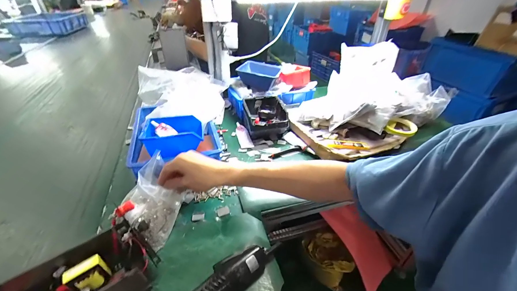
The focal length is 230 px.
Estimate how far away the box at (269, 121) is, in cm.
74.0
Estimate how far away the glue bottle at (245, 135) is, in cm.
71.6
